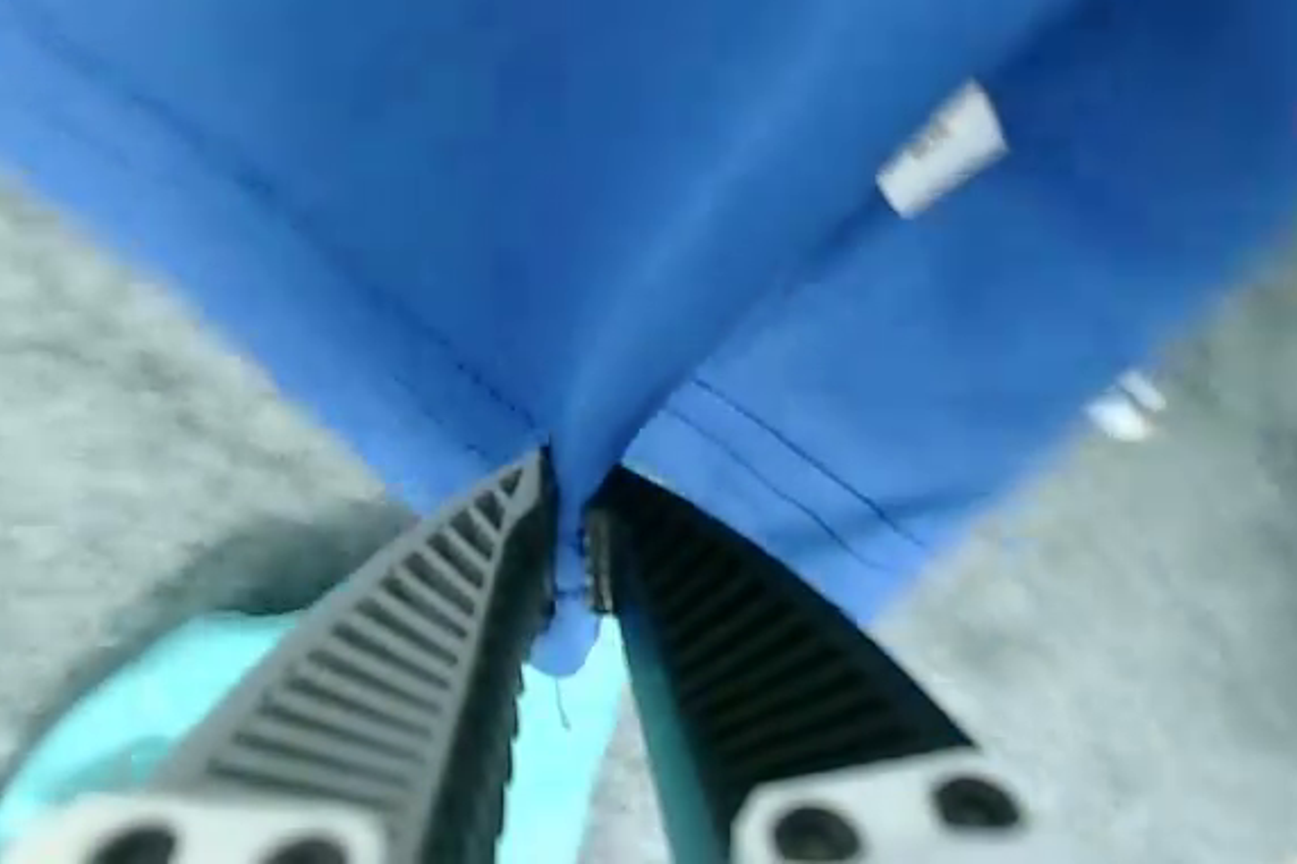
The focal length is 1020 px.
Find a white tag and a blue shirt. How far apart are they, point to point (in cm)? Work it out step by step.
White tag: at (939, 150), depth ≈ 13.6 cm
Blue shirt: at (663, 73), depth ≈ 13.4 cm
Offset across the image ≈ 3.8 cm
Depth offset = 13.6 − 13.4 = 0.2 cm
Distance = √(offset across the image² + depth offset²) = √(3.8² + 0.2²) = 3.8 cm
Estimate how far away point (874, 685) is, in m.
0.089
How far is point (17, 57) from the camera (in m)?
0.148
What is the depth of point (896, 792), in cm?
7.3
